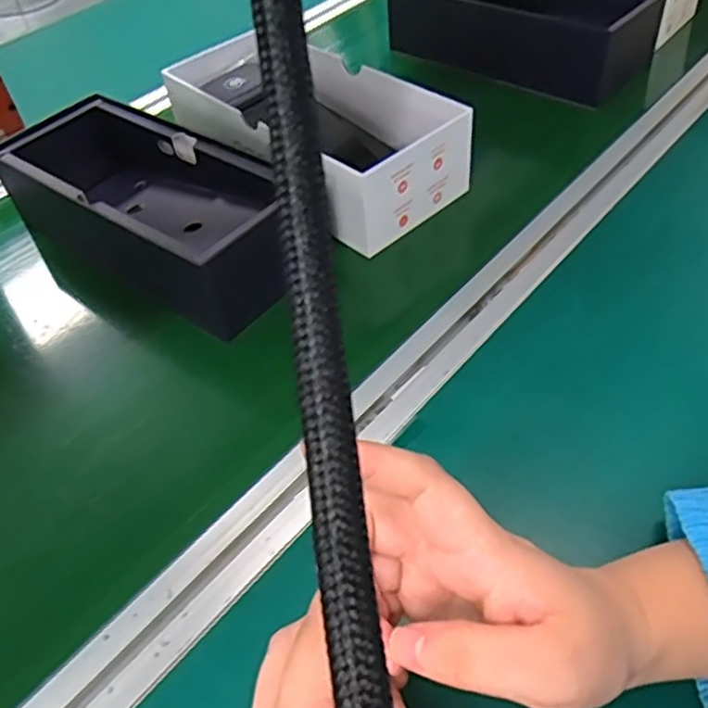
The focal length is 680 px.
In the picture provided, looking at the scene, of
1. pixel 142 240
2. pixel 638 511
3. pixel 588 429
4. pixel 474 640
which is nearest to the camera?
pixel 474 640

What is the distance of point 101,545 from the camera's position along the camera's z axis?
0.88 meters

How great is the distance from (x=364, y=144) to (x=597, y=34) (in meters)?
0.22

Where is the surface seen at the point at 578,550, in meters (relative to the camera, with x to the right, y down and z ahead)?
(0.116, 0.102, 0.349)

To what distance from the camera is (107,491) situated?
88.8 cm

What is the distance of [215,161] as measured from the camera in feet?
1.71

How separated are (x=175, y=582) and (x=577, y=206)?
414mm

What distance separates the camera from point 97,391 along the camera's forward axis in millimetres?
884

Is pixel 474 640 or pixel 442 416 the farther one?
pixel 442 416

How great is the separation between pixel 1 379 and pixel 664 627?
0.77m

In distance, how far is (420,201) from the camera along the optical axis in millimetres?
527

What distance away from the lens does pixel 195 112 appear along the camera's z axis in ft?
1.94

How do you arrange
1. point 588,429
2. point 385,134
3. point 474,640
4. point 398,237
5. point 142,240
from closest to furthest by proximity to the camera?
1. point 474,640
2. point 588,429
3. point 142,240
4. point 398,237
5. point 385,134

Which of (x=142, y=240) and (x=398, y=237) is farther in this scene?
(x=398, y=237)

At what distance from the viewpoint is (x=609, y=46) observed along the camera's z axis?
1.939 feet

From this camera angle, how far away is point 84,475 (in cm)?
87.6

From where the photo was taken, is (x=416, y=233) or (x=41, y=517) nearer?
(x=416, y=233)

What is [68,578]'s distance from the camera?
2.774ft

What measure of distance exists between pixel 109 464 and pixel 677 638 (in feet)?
2.54

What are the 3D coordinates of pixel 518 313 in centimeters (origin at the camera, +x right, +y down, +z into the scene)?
(11.3, -2.8, 46.4)

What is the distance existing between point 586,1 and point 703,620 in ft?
2.06

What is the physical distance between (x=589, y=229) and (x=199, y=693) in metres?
0.41

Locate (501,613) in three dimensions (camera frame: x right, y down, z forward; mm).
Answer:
(52, 91, 238)
